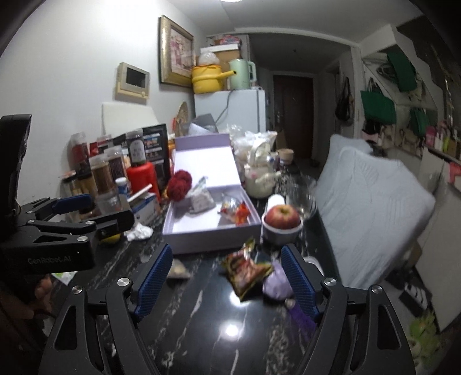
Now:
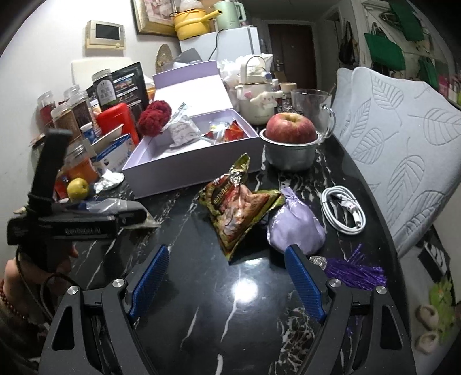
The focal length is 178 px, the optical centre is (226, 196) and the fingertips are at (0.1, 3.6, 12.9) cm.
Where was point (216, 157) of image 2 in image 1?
[230, 235]
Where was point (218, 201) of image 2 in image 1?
[235, 266]
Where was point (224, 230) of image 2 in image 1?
[238, 284]
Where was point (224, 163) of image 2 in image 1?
[235, 238]
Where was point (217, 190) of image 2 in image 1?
[235, 260]
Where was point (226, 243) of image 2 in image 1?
[239, 290]
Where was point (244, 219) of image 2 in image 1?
[250, 278]
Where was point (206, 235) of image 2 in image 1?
[225, 285]
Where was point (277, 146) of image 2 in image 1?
[272, 231]
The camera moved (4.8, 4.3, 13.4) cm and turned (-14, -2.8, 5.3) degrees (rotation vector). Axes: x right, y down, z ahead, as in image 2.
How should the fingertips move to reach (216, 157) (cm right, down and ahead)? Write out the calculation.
Same point in image 1: (230, 235)
Lens distortion: small
Without the rotation = (230, 235) rotated by (14, 2.8, -5.3) degrees = (240, 190)
Shift in y = 190 - 157 = 33 px
Pixels from centre = 190 - 196 = -6 px
Depth = (focal length * move down - pixels from centre * move ahead) / shift = (178 * 4.3 - (-6) * 13.4) / 33 = (765.4 - (-80.4)) / 33 = 845.8 / 33 = 25.6 cm
Right of the camera = (x - centre x) * depth / focal length = (216 - 226) * 25.6 / 178 = -1.4 cm
Down from the camera = (y - centre y) * depth / focal length = (157 - 196) * 25.6 / 178 = -5.6 cm
From the fingertips = (right, down, depth) - fingertips = (-1.4, -5.6, 25.6) - (0.1, 3.6, 12.9) = (-1.5, -9.2, 12.7) cm
Would the fingertips close on that exact spot? no
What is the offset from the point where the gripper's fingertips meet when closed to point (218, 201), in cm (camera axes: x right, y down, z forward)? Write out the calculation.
Same point in image 1: (235, 266)
Lens distortion: too large to triangulate
Estimated depth ≈ 19.2 cm
Right of the camera = (x - centre x) * depth / focal length = (218 - 226) * 19.2 / 178 = -0.9 cm
Down from the camera = (y - centre y) * depth / focal length = (201 - 196) * 19.2 / 178 = 0.5 cm
From the fingertips = (right, down, depth) - fingertips = (-0.9, 0.5, 19.2) - (0.1, 3.6, 12.9) = (-1.0, -3.1, 6.3) cm
Would the fingertips close on that exact spot? no
